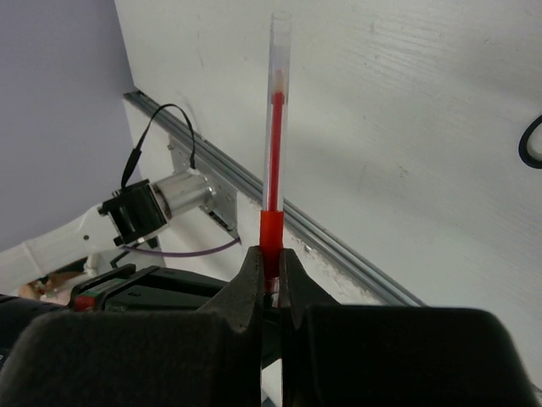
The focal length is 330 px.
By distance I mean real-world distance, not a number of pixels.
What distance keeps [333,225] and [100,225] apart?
1.013 ft

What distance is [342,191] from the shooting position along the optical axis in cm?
33.1

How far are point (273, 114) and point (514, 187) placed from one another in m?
0.173

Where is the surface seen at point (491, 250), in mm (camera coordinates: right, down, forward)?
(157, 32, 239)

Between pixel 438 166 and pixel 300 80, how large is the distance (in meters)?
0.147

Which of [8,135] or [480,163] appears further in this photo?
[8,135]

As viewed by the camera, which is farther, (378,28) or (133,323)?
(378,28)

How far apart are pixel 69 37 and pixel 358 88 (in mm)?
560

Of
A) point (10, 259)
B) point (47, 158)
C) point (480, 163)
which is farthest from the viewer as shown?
point (47, 158)

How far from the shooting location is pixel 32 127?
0.611 metres

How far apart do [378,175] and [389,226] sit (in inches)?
1.97

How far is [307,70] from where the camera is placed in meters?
0.299

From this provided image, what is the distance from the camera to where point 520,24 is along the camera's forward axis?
6.88 inches

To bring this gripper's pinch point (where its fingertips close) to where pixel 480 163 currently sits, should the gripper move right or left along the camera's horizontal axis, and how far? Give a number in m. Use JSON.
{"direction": "right", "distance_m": 0.139}

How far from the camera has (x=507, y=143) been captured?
7.97 inches

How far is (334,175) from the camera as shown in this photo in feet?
1.083

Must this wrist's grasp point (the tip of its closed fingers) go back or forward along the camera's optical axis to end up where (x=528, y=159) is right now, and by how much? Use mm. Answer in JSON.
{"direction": "forward", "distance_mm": 45}

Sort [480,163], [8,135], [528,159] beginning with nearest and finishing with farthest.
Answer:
[528,159] < [480,163] < [8,135]

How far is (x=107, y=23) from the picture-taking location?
0.599 meters

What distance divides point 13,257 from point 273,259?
0.419 m

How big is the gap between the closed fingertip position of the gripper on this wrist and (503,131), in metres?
0.166

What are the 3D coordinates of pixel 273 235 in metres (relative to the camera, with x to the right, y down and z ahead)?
(-0.001, 0.012, 0.137)

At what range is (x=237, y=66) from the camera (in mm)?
374

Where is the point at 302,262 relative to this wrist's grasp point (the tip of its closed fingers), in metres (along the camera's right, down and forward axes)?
(0.037, 0.050, 0.281)

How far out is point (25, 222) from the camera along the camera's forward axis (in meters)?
0.695

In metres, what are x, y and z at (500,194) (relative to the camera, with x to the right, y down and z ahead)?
(0.149, -0.007, 0.219)

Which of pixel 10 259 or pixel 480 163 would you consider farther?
pixel 10 259
